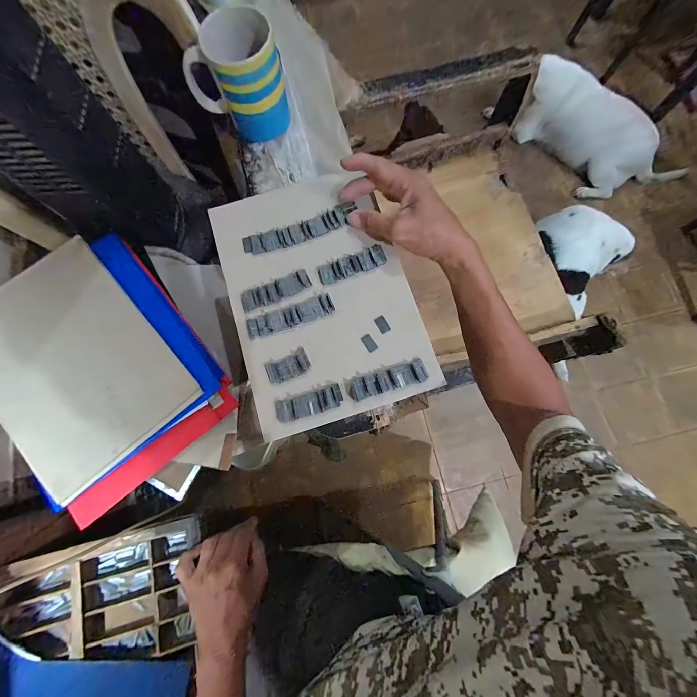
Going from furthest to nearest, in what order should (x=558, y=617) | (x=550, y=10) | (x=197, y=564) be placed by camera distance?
(x=550, y=10) > (x=197, y=564) > (x=558, y=617)

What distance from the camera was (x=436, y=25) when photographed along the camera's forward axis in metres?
1.42

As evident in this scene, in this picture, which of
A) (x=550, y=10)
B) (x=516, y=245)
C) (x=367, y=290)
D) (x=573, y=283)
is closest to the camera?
(x=367, y=290)

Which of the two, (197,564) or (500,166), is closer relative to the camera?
(197,564)

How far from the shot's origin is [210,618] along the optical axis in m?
0.37

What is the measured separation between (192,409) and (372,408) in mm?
243

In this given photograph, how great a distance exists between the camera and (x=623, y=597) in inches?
7.40

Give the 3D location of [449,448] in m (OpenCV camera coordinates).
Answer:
(0.343, 0.340, 1.004)

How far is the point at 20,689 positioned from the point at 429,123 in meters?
1.42

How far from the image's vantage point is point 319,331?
340 millimetres

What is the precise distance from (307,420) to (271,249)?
210mm

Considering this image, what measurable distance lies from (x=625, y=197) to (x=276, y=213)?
4.793ft

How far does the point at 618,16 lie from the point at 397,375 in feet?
6.19

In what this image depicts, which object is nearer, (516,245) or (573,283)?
(516,245)

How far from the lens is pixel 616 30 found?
3.932 feet

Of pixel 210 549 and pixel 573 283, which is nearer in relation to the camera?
pixel 210 549

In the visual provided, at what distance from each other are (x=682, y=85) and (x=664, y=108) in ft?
0.33

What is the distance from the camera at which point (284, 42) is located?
450mm

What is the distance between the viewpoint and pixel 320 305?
34.0 cm

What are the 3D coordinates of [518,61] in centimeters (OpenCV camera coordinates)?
(38.4, -64.8, 66.6)

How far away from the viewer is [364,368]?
1.092ft

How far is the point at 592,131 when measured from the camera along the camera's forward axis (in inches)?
40.44

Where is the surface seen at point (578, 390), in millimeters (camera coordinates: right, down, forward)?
(809, 147, 1039)
